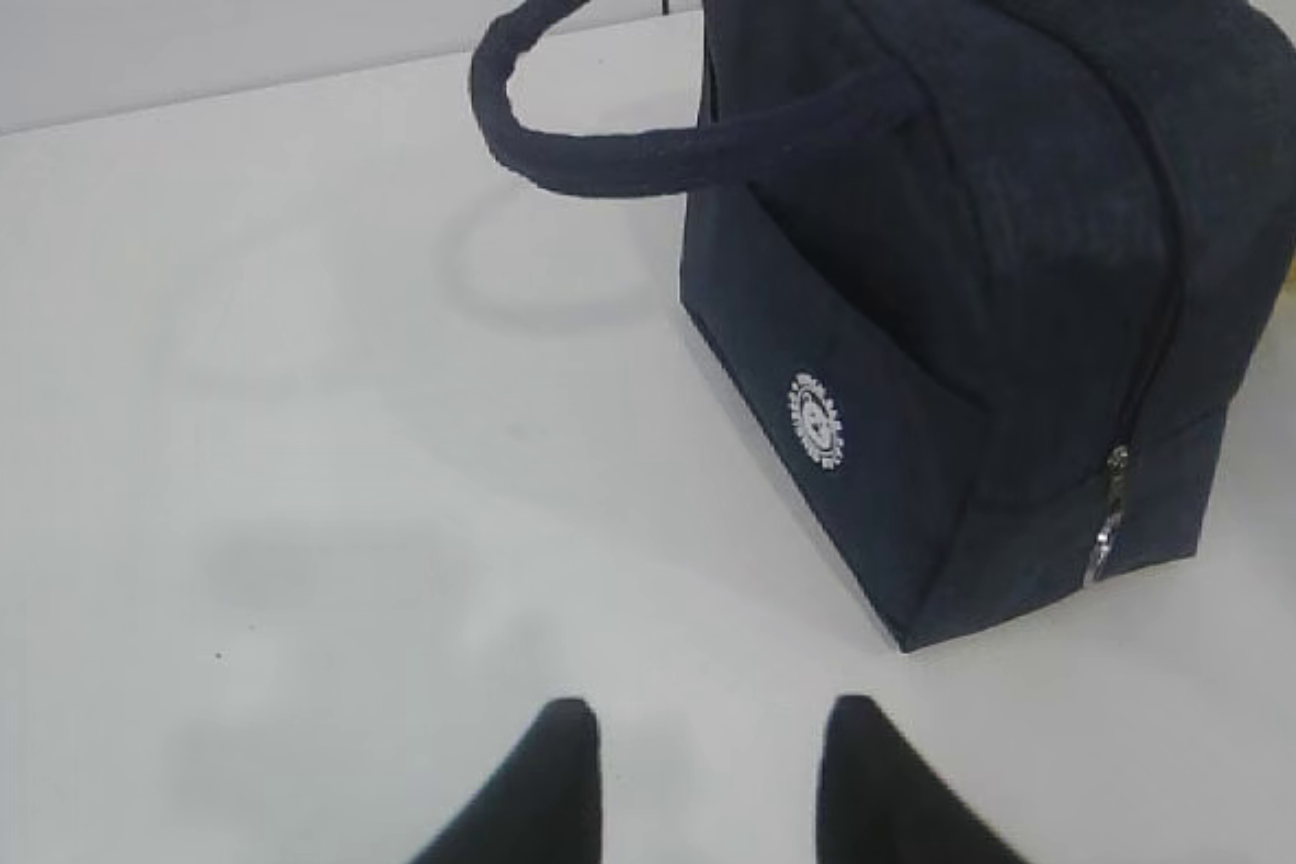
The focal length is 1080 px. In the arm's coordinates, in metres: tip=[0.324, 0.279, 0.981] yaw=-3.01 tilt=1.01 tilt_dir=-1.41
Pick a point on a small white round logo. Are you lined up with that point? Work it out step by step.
Small white round logo: pixel (812, 419)
Going straight down, the gripper lands: below the image
Gap right in the image ≈ 0.034 m
Gap up in the image ≈ 0.207 m
Image right, in the arm's axes = (cos(yaw), sin(yaw)) = (cos(-3.01), sin(-3.01)) = (-0.991, -0.131)
Image up, in the arm's axes = (-sin(yaw), cos(yaw)) = (0.131, -0.991)
Move = gap right · image right + gap up · image up = 0.034 · (-0.991, -0.131) + 0.207 · (0.131, -0.991) = (-0.007, -0.210) m
New position = tip + move = (0.324, 0.279) + (-0.007, -0.210) = (0.317, 0.069) m
Length of the move = √((-0.007)² + (-0.210)²) = 0.210 m
Lined up (within 0.02 m)? 0.210 ≥ 0.02, so no
